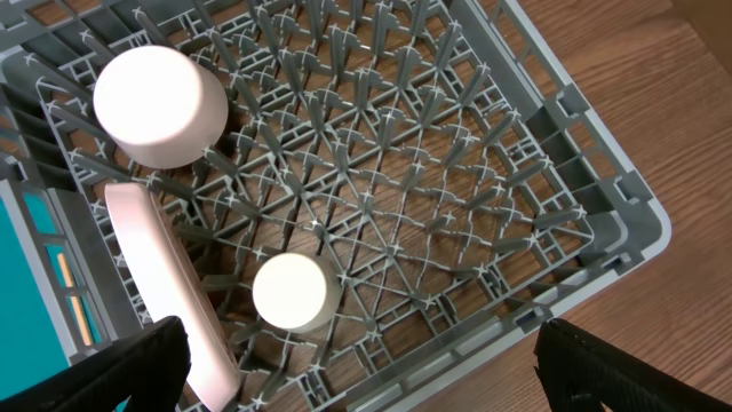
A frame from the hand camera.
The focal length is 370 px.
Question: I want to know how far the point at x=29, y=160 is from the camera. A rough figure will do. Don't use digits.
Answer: Three hundred forty-eight millimetres.

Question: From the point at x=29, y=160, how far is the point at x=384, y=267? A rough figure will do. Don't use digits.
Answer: Three hundred fifty-nine millimetres.

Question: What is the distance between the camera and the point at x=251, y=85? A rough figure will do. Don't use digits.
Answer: Four hundred twenty-six millimetres.

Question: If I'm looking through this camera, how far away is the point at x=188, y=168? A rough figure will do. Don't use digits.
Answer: Four hundred fifteen millimetres.

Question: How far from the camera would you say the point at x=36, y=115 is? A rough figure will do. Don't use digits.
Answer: Four hundred five millimetres.

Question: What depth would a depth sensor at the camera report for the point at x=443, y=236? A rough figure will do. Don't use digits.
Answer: Four hundred three millimetres.

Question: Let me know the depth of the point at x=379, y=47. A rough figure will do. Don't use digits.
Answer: Four hundred twenty millimetres.

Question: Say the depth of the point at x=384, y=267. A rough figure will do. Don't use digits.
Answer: Three hundred ninety-one millimetres.

